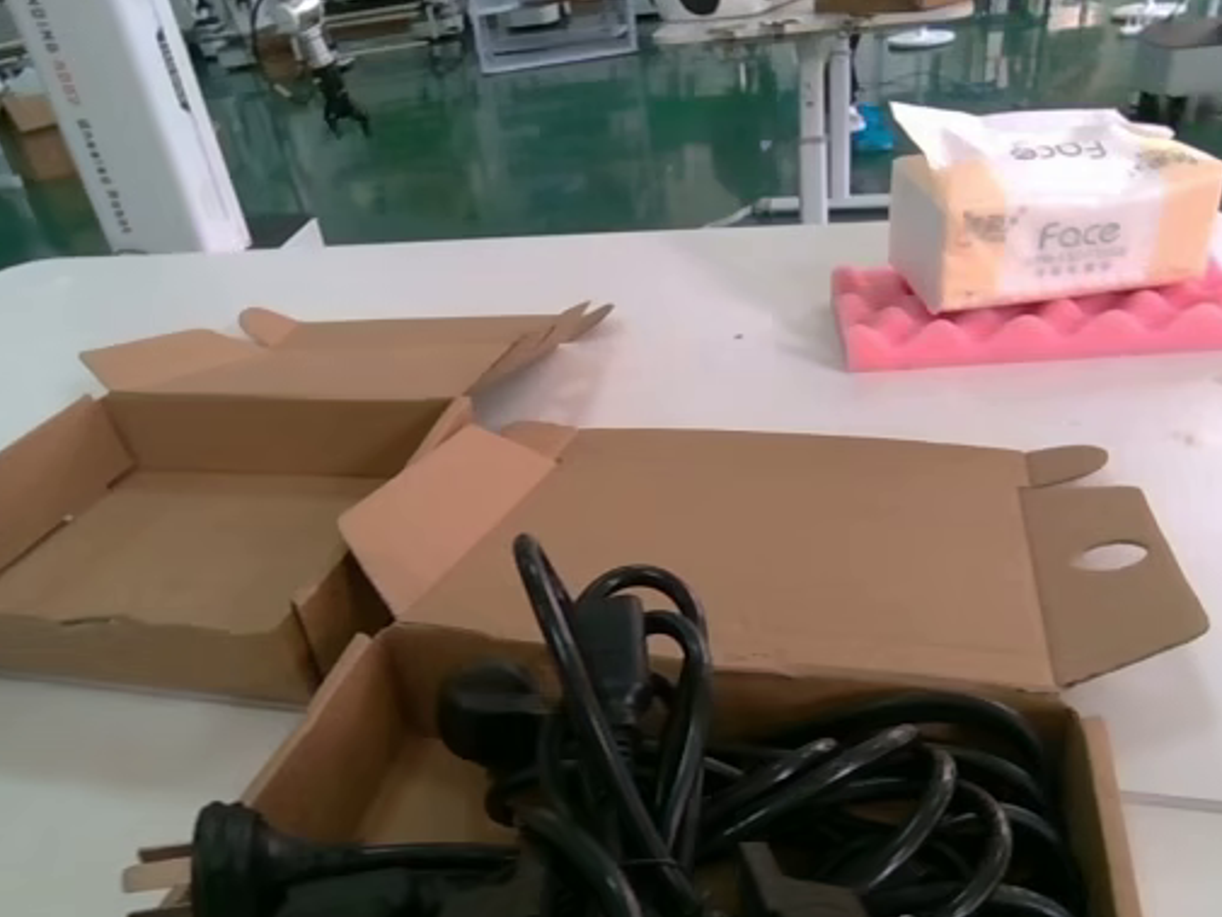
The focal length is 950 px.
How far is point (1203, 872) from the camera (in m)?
0.281
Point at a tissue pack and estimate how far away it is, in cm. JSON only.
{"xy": [1022, 206], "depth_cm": 49.5}
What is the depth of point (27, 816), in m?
0.357
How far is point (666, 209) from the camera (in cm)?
304.0
